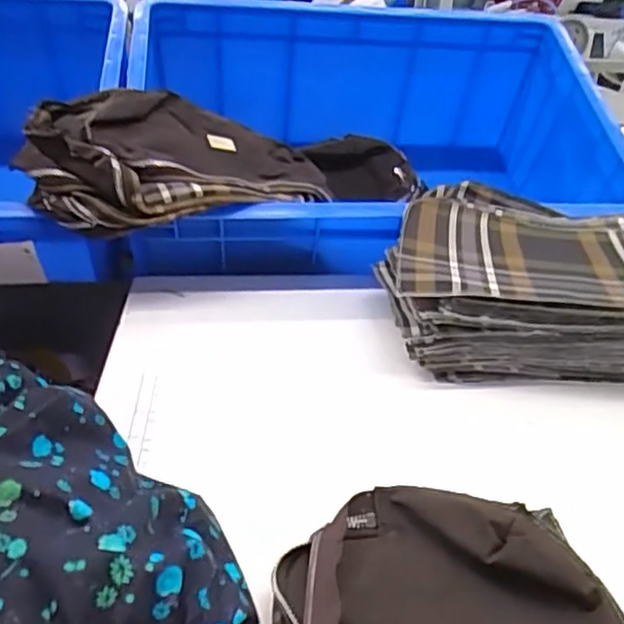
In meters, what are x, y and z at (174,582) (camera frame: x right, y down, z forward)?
(-0.046, 0.091, 0.223)

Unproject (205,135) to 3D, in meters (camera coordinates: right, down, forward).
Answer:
(-0.106, -0.177, 0.681)

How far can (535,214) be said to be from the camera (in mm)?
605

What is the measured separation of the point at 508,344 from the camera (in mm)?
489

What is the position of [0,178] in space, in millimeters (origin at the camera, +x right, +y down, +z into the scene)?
(-378, -161, 830)

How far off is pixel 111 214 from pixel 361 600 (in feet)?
1.211

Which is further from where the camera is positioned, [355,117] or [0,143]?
[355,117]

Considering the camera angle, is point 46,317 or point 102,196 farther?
point 46,317

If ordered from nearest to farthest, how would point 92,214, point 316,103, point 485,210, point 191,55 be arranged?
1. point 92,214
2. point 485,210
3. point 191,55
4. point 316,103

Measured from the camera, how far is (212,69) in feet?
2.764

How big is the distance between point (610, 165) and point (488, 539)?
52.5 cm

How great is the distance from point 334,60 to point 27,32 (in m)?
0.359

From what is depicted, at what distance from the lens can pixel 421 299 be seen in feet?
1.583

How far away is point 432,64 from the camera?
2.872ft

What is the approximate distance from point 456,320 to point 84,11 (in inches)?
21.95

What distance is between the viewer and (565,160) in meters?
0.875

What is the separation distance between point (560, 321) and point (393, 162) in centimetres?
35.3

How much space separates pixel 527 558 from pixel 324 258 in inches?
15.07

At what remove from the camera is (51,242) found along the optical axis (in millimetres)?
600

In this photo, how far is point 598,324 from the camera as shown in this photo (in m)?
0.485

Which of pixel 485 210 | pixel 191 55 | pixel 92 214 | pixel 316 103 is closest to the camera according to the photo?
pixel 92 214

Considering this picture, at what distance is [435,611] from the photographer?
30.5 centimetres
